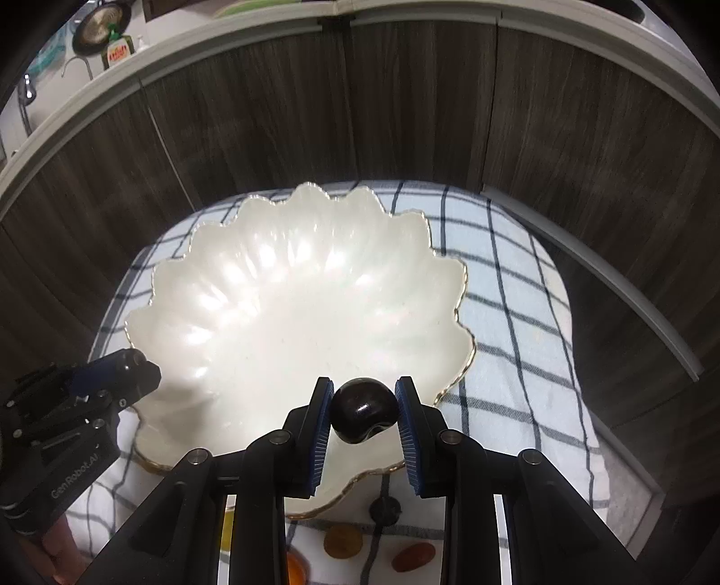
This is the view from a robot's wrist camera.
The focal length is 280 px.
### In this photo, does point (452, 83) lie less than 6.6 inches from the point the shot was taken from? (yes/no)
no

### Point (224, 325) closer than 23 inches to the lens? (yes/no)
yes

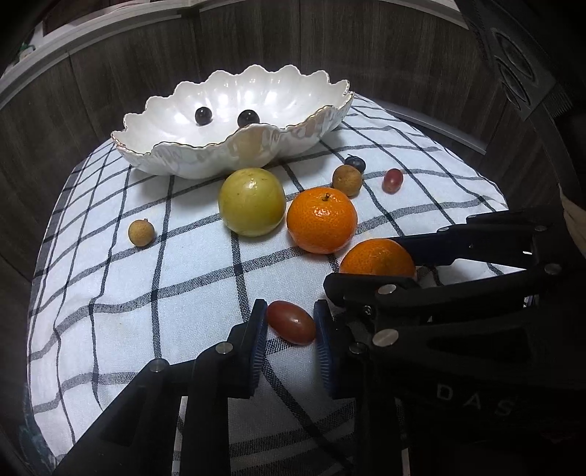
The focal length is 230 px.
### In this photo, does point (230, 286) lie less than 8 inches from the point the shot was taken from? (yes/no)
yes

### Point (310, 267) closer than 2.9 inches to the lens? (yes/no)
no

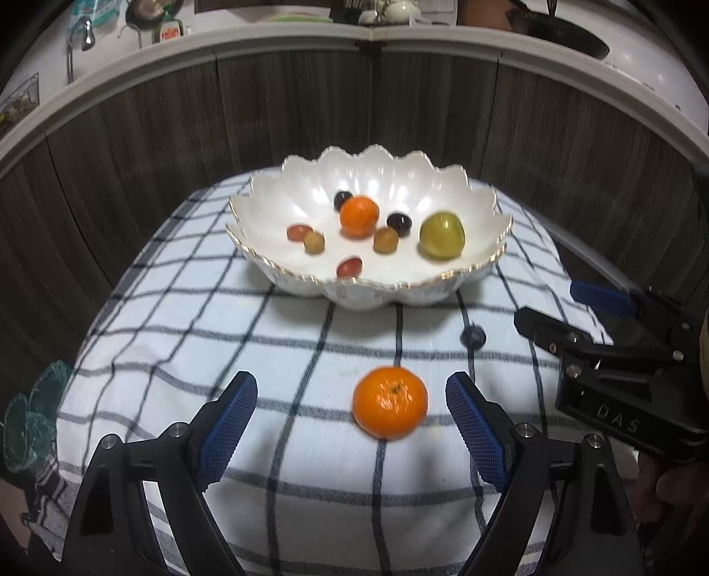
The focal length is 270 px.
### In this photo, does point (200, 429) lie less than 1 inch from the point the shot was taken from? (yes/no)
no

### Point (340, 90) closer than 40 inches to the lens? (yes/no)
yes

